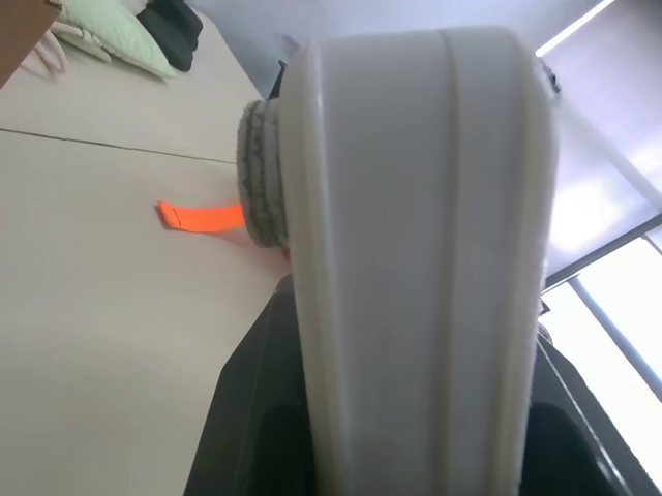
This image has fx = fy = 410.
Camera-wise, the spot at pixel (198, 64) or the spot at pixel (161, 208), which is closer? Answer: The spot at pixel (161, 208).
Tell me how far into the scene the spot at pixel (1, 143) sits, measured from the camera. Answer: 25.6 centimeters.
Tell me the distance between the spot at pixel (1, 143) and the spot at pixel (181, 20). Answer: 36.5 centimeters.
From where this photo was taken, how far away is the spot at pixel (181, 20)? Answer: 53.4 centimeters.
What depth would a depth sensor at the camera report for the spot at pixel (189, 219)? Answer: 35.5 centimeters.
